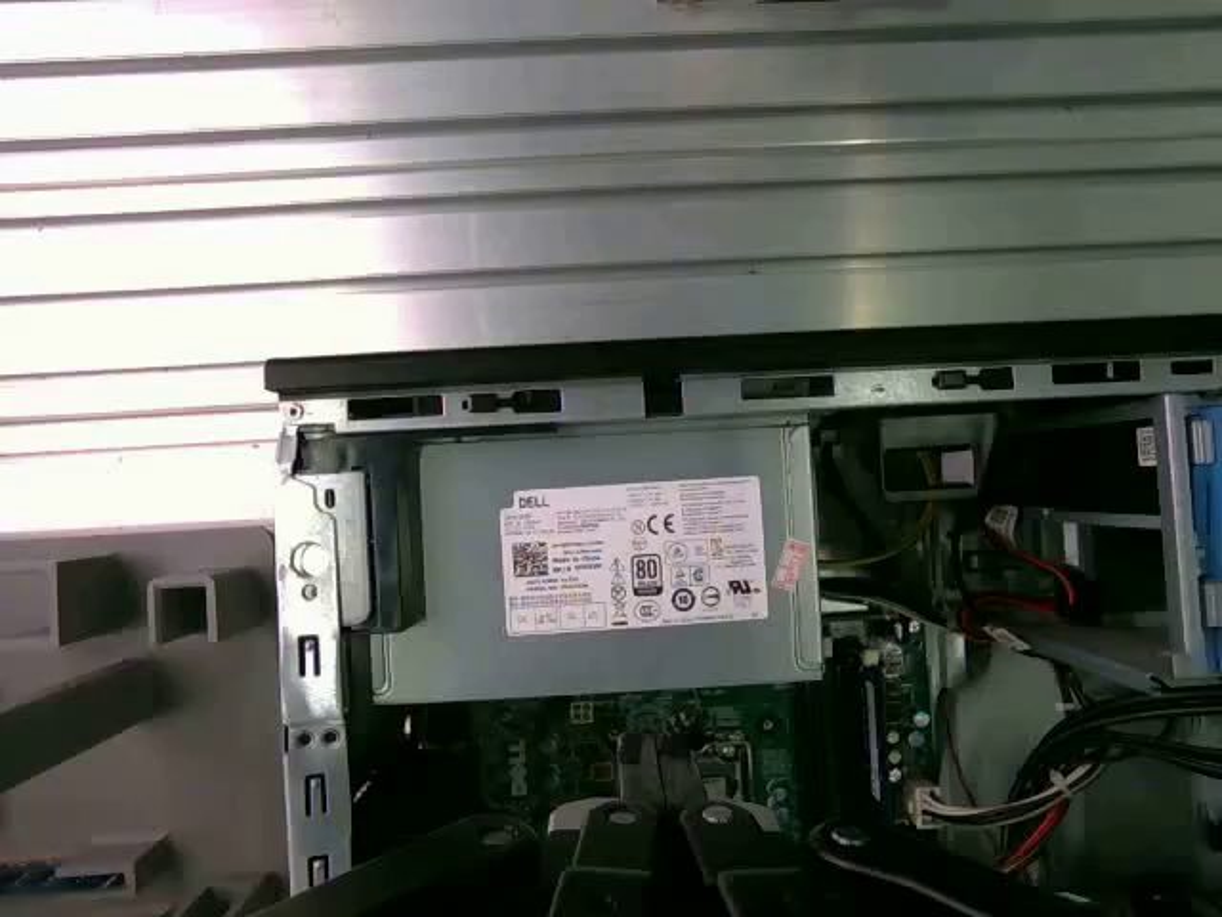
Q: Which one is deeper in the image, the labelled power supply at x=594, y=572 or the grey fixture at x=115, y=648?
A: The grey fixture
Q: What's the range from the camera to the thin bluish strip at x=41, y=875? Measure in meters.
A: Approx. 0.348 m
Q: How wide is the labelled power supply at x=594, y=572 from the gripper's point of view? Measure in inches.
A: Approx. 3.0 in
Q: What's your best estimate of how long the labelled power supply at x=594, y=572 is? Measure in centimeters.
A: Approx. 10.6 cm
